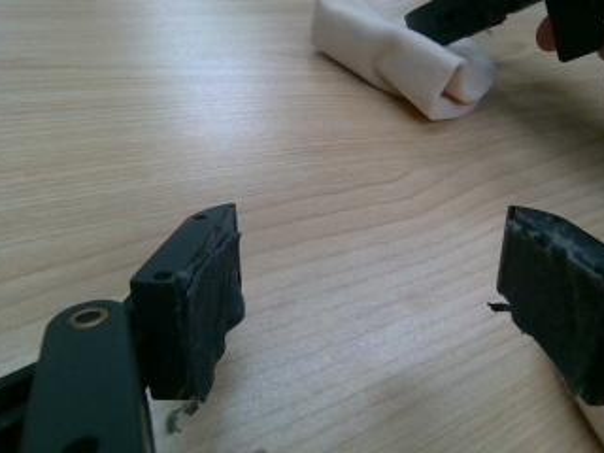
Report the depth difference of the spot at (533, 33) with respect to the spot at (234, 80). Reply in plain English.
Taking the spot at (234, 80) as the reference, the spot at (533, 33) is farther away by 4in.

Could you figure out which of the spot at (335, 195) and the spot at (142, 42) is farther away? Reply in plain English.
In this photo, of the spot at (335, 195) and the spot at (142, 42), the more distant one is the spot at (142, 42).

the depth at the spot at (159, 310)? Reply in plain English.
The spot at (159, 310) sits 3in from the camera.

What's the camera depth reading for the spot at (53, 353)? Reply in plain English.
The range from the camera to the spot at (53, 353) is 2in.

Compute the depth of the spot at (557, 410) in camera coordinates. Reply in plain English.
The spot at (557, 410) is at a depth of 5in.

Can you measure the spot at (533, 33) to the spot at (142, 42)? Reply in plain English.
In the real scene, the spot at (533, 33) and the spot at (142, 42) are separated by 11in, point to point.

